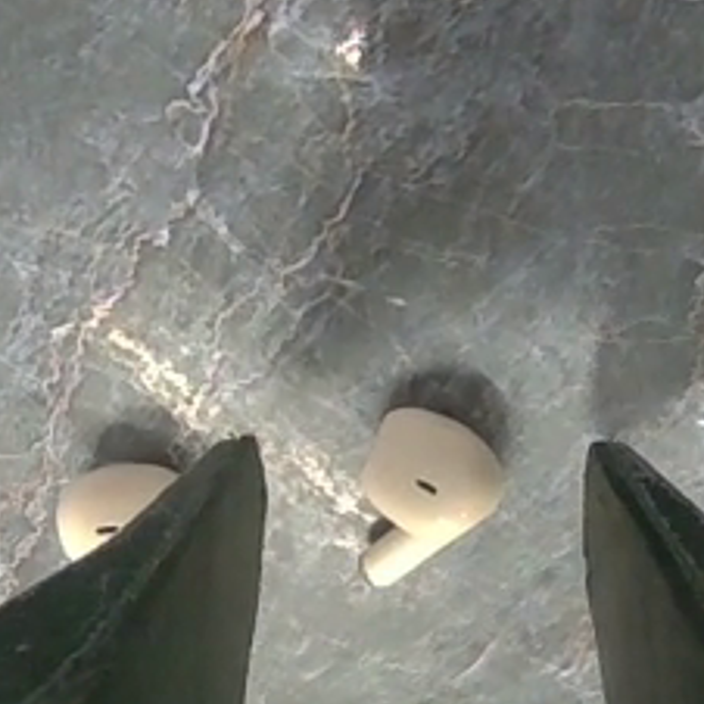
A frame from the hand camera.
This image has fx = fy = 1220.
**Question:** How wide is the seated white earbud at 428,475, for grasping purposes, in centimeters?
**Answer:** about 1.8 cm

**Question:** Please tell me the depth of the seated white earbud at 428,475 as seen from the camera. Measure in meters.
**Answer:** about 0.156 m

